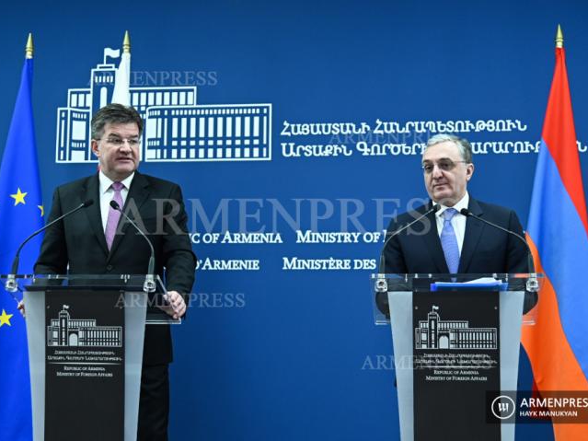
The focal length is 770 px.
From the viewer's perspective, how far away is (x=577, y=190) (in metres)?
3.78

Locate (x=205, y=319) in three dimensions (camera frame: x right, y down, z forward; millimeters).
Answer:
(-476, 536, 4133)

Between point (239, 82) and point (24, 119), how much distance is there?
118 centimetres

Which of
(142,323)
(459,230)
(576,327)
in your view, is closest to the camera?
(142,323)

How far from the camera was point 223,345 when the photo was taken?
411 cm

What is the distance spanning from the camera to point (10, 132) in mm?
4098

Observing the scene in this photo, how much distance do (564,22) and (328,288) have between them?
74.1 inches

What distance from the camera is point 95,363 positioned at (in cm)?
242

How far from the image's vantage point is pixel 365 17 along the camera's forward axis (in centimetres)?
425

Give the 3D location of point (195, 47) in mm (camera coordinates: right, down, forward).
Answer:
(-556, -977, 4328)

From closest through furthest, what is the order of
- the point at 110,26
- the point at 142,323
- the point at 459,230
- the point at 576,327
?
the point at 142,323 < the point at 459,230 < the point at 576,327 < the point at 110,26

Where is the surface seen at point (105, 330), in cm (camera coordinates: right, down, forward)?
(-60, 35, 242)

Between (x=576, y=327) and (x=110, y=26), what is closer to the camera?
(x=576, y=327)

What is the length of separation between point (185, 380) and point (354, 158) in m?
1.50

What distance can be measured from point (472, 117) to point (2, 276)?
2581 mm

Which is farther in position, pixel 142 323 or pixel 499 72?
pixel 499 72

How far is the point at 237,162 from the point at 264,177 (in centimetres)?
17

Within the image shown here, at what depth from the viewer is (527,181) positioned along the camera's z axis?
13.1ft

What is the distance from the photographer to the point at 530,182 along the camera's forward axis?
13.1 feet

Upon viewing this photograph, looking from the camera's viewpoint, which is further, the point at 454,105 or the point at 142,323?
the point at 454,105

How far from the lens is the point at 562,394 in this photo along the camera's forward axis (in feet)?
12.0

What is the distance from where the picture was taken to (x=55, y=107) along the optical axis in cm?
437

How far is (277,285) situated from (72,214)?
131 cm
